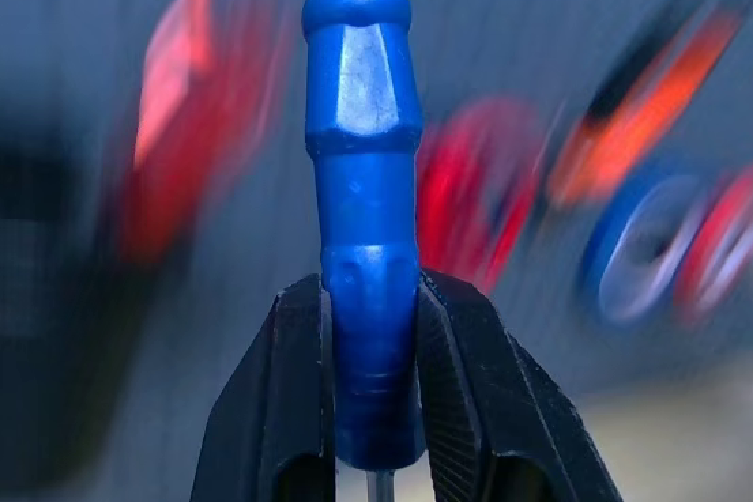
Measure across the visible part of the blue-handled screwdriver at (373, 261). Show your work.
Physical size ~ 1.7 cm
Endpoints: (323, 263), (417, 260)
Apparent size = sqrt((417 - 323)**2 + (263 - 260)**2) = 94 px
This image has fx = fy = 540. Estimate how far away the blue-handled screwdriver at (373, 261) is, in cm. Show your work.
Distance = focal length * physical size / apparent size = 540 * 1.7 / 94 = 9.8 cm
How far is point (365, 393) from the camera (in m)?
0.094
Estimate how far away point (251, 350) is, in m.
0.078
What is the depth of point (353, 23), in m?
0.093
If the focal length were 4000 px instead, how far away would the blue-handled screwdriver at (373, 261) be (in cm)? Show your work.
Distance = focal length * physical size / apparent size = 4000 * 1.7 / 94 = 72.3 cm
